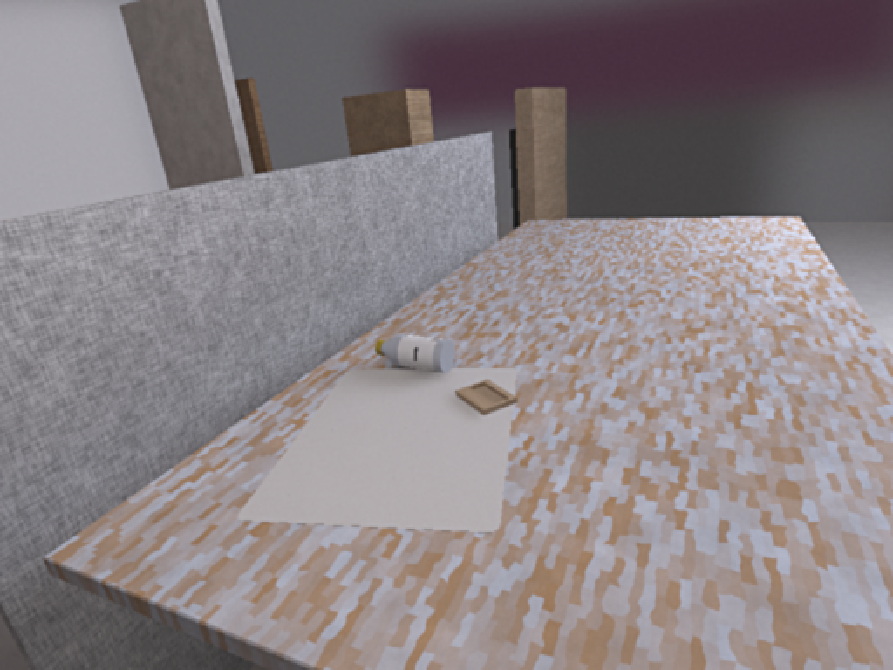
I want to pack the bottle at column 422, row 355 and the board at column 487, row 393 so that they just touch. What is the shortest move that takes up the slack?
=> 7.2 cm
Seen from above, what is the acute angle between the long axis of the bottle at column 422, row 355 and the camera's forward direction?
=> 60 deg
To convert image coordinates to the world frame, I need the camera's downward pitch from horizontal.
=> 22 deg
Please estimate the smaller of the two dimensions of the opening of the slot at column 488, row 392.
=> 2.9 cm
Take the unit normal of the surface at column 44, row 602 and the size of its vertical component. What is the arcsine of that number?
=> 0 deg
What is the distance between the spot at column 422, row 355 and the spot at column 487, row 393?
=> 14.4 cm
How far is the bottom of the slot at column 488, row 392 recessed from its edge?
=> 0.7 cm
